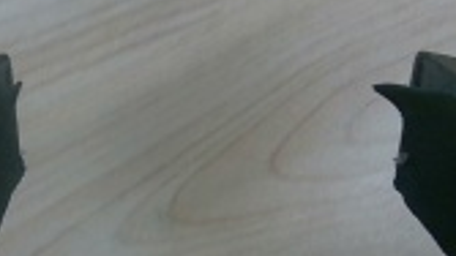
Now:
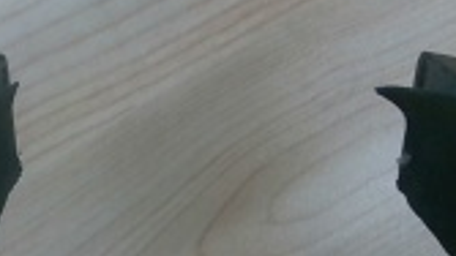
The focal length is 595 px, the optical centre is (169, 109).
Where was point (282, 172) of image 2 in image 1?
[365, 93]
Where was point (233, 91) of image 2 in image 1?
[325, 5]
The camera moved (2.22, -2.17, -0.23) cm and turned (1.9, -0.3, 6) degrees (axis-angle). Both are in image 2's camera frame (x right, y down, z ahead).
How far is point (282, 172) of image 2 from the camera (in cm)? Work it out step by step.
Match in image 1: (365, 93)
Lens distortion: small
Corrected for the turn = (365, 93) rotated by (-1.9, 0.3, -6) degrees = (367, 92)
Parallax in x = 367 − 282 = 85 px
Pixels from centre = 367 − 169 = 198 px
Depth = (focal length × move right − pixels from centre × move ahead) ÷ parallax = (595 × 2.22 − 198 × (-0.23)) ÷ 85 = (1320.9 − (-45.54)) ÷ 85 = 1366.44 ÷ 85 = 16.1 cm
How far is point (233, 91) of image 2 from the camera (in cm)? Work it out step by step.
Match in image 1: (325, 5)
Lens distortion: small
Corrected for the turn = (325, 5) rotated by (-1.9, 0.3, -6) degrees = (317, 9)
Parallax in x = 317 − 233 = 84 px
Pixels from centre = 317 − 169 = 148 px
Depth = (focal length × move right − pixels from centre × move ahead) ÷ parallax = (595 × 2.22 − 148 × (-0.23)) ÷ 84 = (1320.9 − (-34.04)) ÷ 84 = 1354.94 ÷ 84 = 16.1 cm
